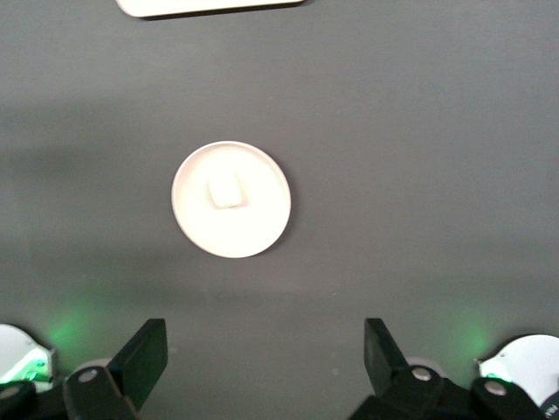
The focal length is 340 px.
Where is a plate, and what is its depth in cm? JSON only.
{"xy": [262, 227], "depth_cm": 57.0}
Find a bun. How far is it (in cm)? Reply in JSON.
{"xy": [227, 192], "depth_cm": 54.8}
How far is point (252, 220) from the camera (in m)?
0.57
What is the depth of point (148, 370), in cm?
13.2
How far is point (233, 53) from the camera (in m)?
0.52
